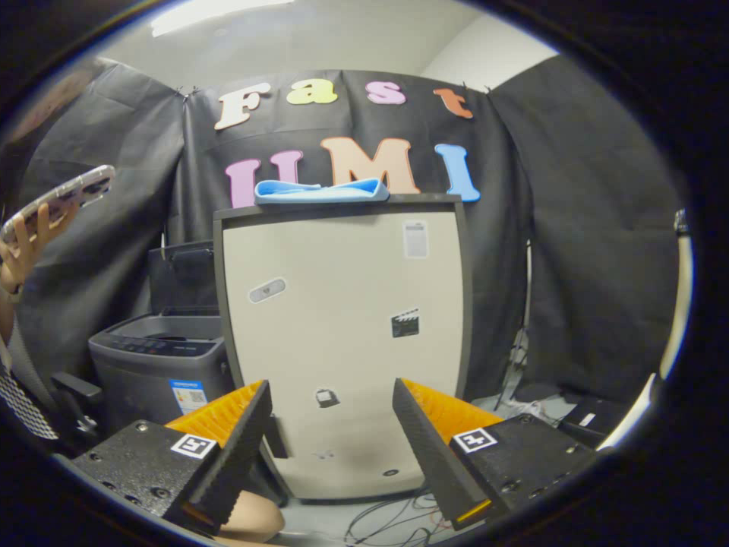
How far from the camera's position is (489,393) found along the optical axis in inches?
36.23

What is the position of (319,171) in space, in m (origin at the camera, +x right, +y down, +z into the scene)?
(-0.144, -0.401, 0.774)

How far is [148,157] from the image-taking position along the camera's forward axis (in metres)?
0.524

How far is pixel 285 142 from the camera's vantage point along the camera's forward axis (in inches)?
29.26

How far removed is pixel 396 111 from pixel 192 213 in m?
0.916

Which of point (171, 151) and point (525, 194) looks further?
point (525, 194)

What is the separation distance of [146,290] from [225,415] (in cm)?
78.6

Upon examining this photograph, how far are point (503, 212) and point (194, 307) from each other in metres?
1.134

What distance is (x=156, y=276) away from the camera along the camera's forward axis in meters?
0.530

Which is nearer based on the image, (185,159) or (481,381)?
(185,159)

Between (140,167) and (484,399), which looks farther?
(484,399)

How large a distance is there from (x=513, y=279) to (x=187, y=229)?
1270 mm

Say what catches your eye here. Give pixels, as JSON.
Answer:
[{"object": "washing machine", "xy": [158, 372]}, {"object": "blue clothes", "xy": [321, 191]}, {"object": "tall cream cabinet", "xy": [343, 334]}, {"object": "phone", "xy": [58, 200]}]

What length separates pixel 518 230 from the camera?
2.890 ft

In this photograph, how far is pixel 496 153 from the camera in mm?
863

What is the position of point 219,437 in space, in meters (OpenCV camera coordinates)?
(-0.058, 0.079, 0.068)

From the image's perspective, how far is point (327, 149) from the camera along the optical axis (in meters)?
0.766

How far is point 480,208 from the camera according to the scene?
86.1 centimetres
